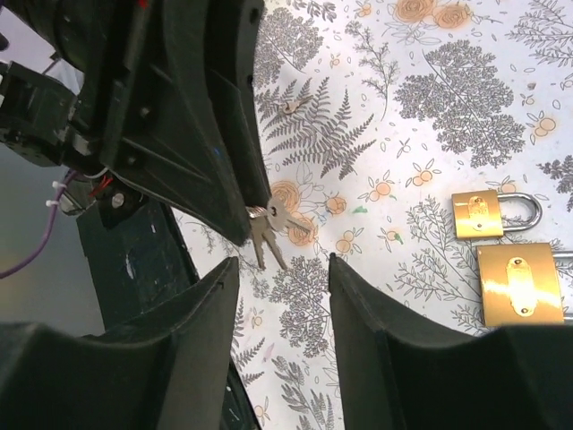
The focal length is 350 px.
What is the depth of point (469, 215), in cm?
26.1
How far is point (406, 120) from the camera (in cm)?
31.8
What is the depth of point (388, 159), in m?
0.31
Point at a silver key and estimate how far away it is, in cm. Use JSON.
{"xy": [279, 217], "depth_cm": 20.2}
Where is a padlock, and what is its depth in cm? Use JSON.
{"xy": [476, 208], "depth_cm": 26.1}
